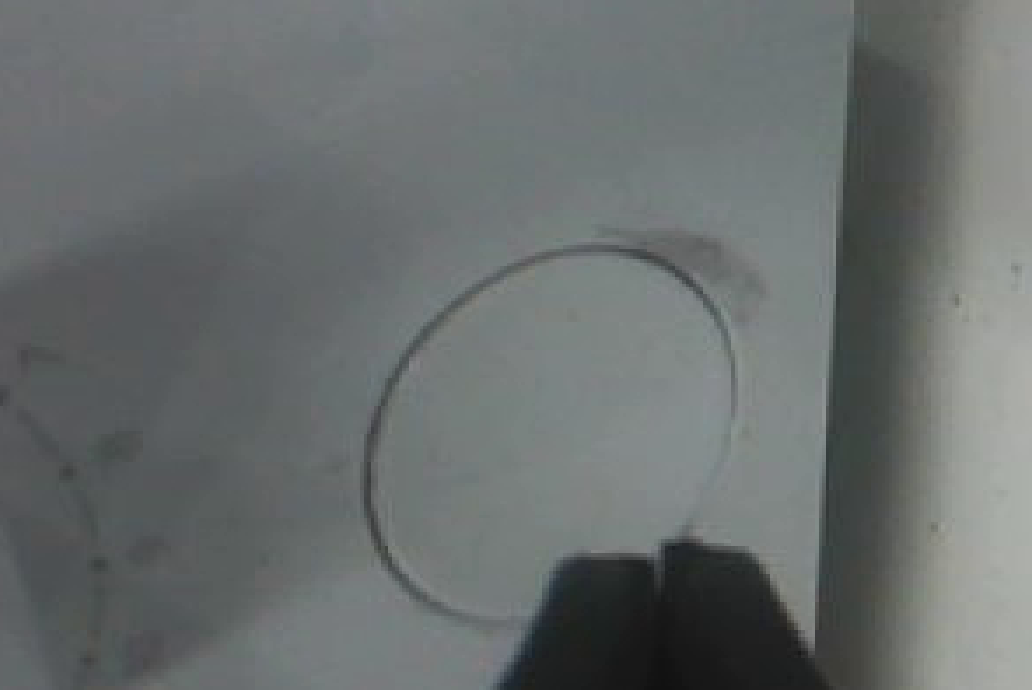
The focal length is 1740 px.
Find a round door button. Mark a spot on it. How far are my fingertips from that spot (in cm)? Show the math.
Where the fingertips would meet: at (648, 678), depth ≈ 12.0 cm
Round door button: at (550, 432), depth ≈ 15.3 cm
Forward = object depth - fingertip depth = 15.3 - 12.0 = 3.3 cm
Right of the fingertips ≈ -0.9 cm
Down from the fingertips ≈ -1.3 cm
Total distance = √(forward² + right² + down²) = √(3.3² + (-0.9)² + (-1.3)²) = 3.7 cm
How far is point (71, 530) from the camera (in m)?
0.134
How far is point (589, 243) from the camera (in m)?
0.149
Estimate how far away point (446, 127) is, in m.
0.140
